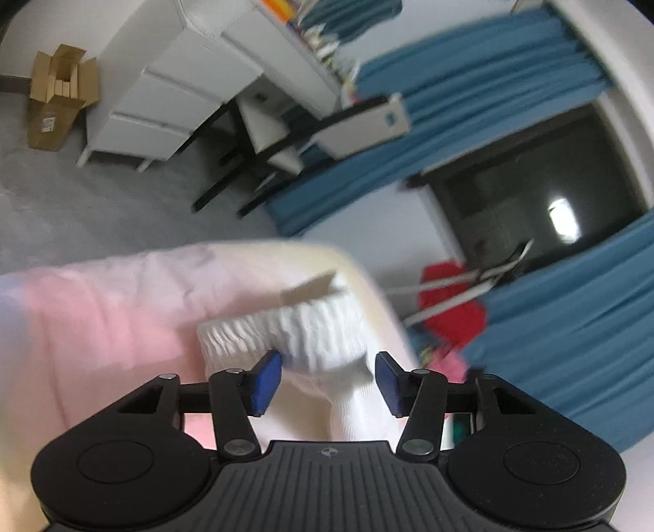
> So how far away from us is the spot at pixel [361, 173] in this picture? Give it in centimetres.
177.0
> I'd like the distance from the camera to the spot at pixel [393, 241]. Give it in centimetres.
183.4
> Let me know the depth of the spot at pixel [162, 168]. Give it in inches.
45.8
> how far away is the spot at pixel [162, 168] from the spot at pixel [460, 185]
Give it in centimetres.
171.1
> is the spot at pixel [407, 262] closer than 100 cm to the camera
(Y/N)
N.
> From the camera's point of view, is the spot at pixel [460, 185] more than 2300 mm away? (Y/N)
N.
